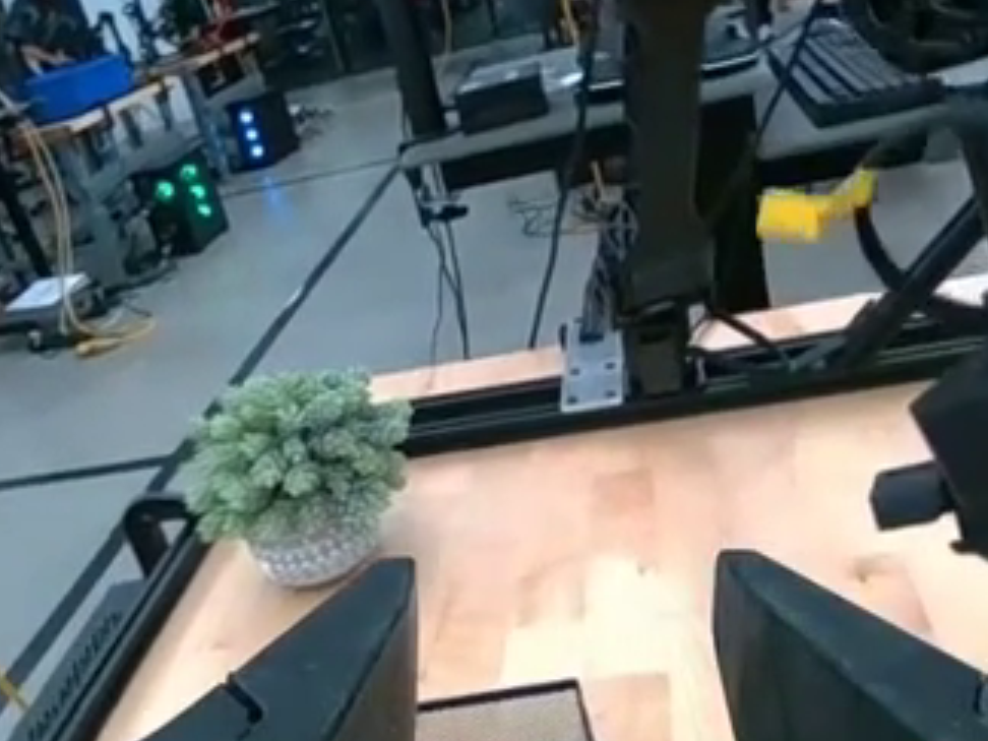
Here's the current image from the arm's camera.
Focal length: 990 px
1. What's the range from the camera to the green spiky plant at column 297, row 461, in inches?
24.9 inches
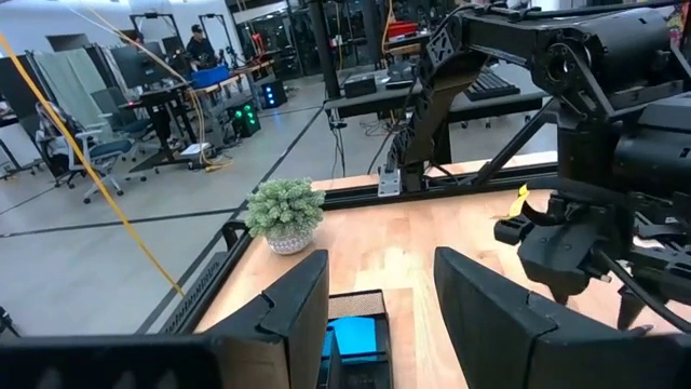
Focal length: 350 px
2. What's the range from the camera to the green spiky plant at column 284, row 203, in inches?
25.4 inches
